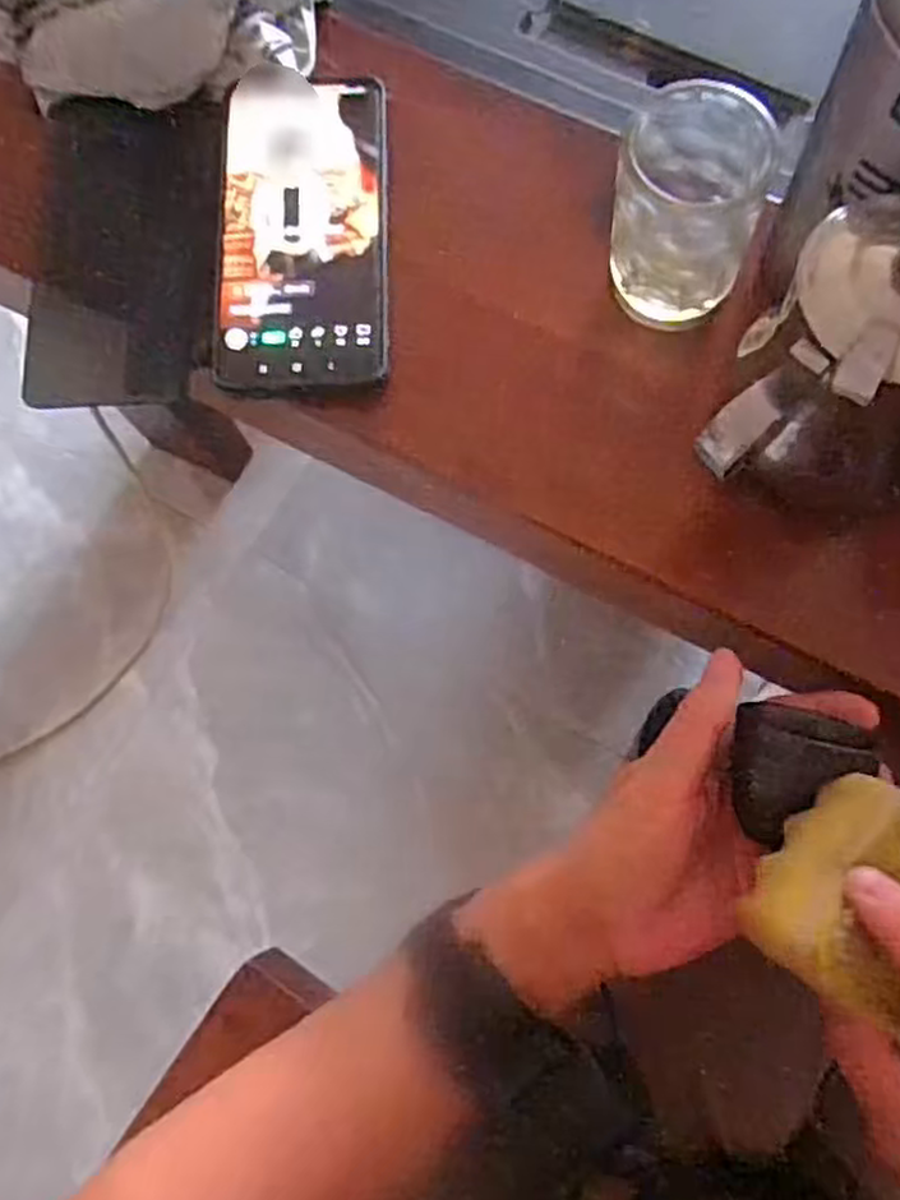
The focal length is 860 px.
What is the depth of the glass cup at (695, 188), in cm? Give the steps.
Opposite edges: (728, 83), (643, 325)
Actual size across the view ≈ 10.9 cm
Size in pixels = √((728 − 643)² + (325 − 83)²) = 256 px
Depth = focal length × actual size / size in pixels = 860 × 10.9 / 256 = 36.6 cm
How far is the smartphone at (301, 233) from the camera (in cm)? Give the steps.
Opposite edges: (287, 73), (287, 393)
Actual size across the view ≈ 14.5 cm
Size in pixels = 393 − 73 = 320 px
Depth = focal length × actual size / size in pixels = 860 × 14.5 / 320 = 39.0 cm
